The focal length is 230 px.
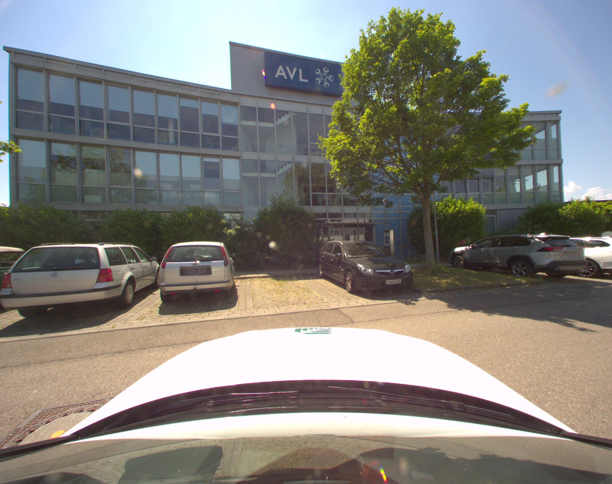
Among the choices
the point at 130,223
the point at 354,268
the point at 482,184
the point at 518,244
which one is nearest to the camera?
the point at 354,268

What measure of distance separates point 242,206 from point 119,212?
635cm

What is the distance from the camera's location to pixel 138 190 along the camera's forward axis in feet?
43.9

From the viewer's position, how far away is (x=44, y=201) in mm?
10001

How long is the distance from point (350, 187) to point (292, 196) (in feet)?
25.0

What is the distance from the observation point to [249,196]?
56.0 ft

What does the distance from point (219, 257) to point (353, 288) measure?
3989 millimetres

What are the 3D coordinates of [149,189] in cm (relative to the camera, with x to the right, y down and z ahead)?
(-954, -299, 1354)

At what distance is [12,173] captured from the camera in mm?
11407

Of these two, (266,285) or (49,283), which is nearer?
(49,283)

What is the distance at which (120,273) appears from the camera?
4.72 meters

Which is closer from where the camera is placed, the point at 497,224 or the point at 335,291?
the point at 335,291

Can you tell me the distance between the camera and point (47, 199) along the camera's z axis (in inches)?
469

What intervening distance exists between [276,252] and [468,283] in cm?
829

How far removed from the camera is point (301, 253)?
12.4 m

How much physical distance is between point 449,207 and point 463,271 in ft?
21.3

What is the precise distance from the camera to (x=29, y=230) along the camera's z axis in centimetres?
849

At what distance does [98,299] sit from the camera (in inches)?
176

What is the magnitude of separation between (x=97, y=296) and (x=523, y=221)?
22765mm

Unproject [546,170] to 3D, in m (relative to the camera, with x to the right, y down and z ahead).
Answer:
(19.94, -5.78, 19.29)

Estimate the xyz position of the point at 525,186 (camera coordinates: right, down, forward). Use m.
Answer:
(21.46, -5.31, 22.80)

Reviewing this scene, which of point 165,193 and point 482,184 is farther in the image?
point 482,184

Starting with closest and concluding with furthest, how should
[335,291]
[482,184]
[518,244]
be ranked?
[335,291] → [518,244] → [482,184]
